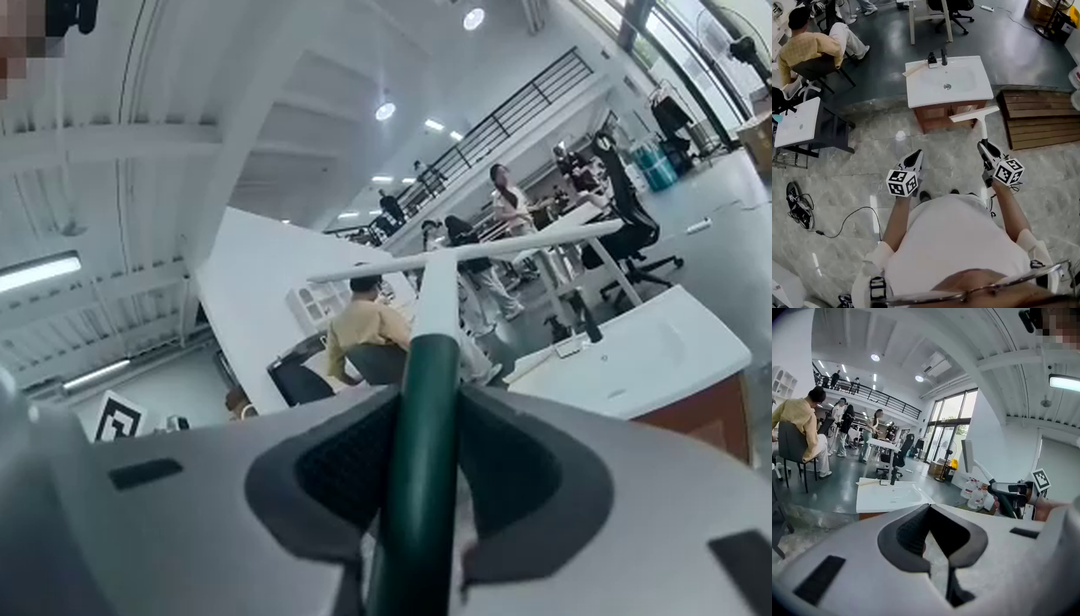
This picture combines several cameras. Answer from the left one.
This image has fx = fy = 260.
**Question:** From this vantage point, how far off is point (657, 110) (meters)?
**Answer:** Close to 2.03 meters.

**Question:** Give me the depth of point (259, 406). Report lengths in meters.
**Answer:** About 2.55 meters.

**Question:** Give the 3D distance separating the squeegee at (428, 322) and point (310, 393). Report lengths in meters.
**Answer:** ~2.63 meters

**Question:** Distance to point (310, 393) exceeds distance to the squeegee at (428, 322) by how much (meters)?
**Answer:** 2.40 meters farther.

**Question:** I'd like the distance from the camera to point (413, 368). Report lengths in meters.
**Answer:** Depth: 0.11 meters.

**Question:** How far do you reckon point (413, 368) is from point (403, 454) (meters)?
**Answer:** 0.03 meters

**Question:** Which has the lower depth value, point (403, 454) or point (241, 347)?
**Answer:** Point (403, 454) is closest.

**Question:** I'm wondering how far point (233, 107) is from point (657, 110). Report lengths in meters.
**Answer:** About 5.55 meters apart.

